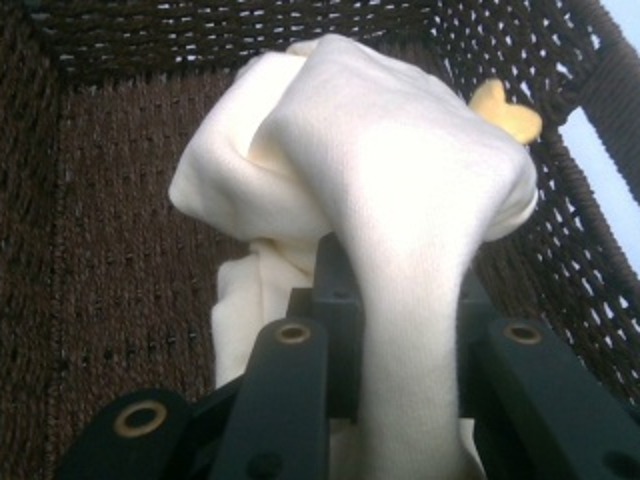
Q1. What depth would a depth sensor at the camera report for the cloth at [383, 171]?
A1. 8.6 centimetres, roughly.

Q2. distance from camera to the basket wall at [35, 201]?
A2. Roughly 22.3 centimetres from the viewpoint.

Q3. What is the depth value of the surface at [405, 185]?
A3. 8.6 centimetres from the camera.

Q4. Figure out whether the surface at [181, 301] or the surface at [459, 427] is nearer the camera.
A4. The closer one is the surface at [459, 427].

Q5. farther from camera: the surface at [639, 243] or the surface at [39, 341]?
A5. The more distant is the surface at [639, 243].

Q6. how far apart the cloth at [383, 171] and the basket wall at [35, 201]
A6. Just about 20.8 centimetres.

Q7. Report the depth value at the surface at [213, 283].
A7. About 23.0 centimetres.

